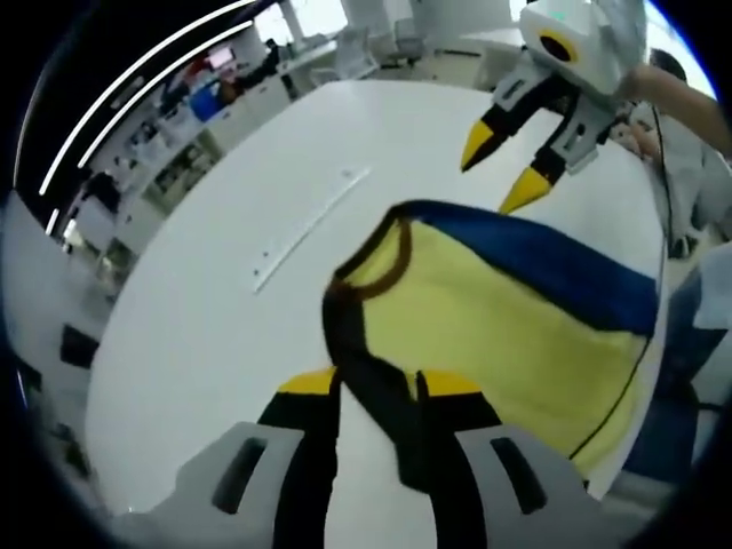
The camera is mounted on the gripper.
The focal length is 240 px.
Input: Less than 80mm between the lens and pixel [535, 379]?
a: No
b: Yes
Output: a
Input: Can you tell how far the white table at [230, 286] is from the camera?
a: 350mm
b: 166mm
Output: a
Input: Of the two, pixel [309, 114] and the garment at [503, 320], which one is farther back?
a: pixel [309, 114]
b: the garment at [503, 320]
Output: a
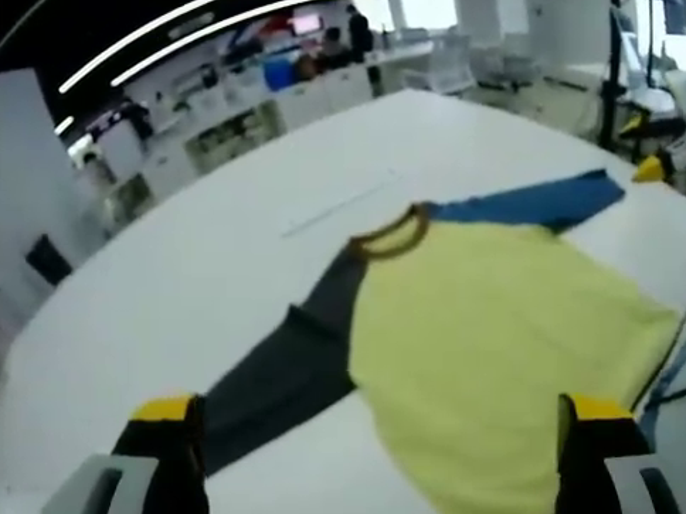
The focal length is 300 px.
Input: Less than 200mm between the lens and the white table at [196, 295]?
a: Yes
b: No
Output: b
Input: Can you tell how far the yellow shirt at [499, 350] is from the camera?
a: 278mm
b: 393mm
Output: a
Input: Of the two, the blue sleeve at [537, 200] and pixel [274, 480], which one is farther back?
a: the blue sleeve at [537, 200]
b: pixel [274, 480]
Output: a
